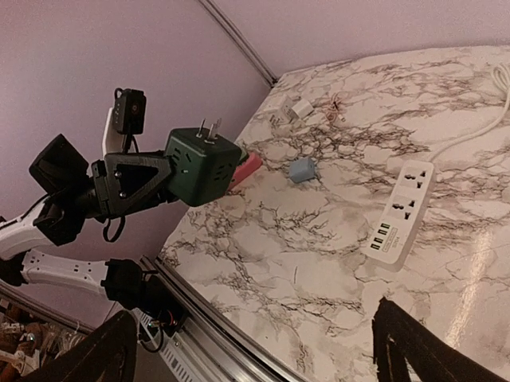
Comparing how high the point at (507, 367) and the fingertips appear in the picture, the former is lower.
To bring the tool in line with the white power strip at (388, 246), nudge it right.
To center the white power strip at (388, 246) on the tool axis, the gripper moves 0.17m to the right and 0.11m down.
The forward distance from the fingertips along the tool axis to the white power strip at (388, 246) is 0.18m.
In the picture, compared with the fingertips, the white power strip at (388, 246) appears higher.
